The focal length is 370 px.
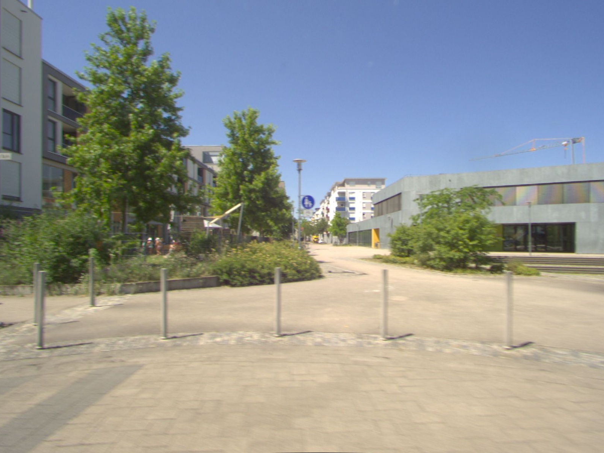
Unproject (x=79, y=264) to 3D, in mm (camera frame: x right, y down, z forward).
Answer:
(-5582, 923, 9547)

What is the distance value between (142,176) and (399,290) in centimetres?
909

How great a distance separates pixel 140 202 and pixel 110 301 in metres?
7.03

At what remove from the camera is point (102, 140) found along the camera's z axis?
11.8 metres

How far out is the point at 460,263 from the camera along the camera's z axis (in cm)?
1612

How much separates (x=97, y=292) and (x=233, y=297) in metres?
3.13

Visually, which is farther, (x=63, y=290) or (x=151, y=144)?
(x=151, y=144)

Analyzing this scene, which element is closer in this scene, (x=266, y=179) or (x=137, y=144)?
(x=137, y=144)

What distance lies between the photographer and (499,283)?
36.7 ft

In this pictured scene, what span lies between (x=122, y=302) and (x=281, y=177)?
26.7 meters

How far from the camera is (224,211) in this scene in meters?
21.5

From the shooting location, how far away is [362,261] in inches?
902

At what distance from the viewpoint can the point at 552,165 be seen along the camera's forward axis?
35463 mm

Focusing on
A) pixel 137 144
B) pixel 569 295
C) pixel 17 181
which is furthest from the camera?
pixel 17 181

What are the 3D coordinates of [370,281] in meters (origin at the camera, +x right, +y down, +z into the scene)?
(2.24, 1.71, 11.84)

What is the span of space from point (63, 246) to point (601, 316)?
11.8 m

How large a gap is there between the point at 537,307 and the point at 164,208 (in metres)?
11.0

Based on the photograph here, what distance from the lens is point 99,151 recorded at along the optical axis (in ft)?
38.9

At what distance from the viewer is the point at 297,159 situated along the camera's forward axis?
52.5 ft

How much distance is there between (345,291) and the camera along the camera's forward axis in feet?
30.3

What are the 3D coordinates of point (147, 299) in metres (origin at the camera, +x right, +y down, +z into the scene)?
(-3.30, 1.50, 8.05)

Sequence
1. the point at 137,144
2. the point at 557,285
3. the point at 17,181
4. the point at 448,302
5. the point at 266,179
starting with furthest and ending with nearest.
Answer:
the point at 17,181
the point at 266,179
the point at 137,144
the point at 557,285
the point at 448,302
